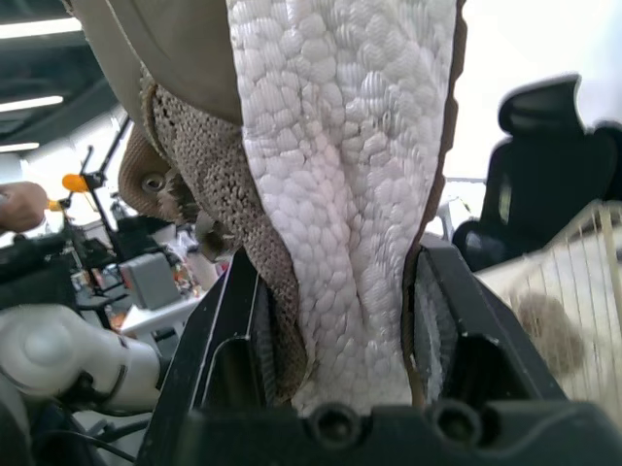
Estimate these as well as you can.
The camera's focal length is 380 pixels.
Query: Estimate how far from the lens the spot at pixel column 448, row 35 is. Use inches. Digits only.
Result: 3
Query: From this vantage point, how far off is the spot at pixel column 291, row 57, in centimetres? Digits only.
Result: 6
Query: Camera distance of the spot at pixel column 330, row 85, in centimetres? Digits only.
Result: 7
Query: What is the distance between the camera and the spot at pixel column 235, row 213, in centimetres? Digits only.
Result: 7
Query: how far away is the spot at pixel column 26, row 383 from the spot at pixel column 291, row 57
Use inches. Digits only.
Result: 12
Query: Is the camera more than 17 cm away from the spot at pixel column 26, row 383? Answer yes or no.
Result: yes
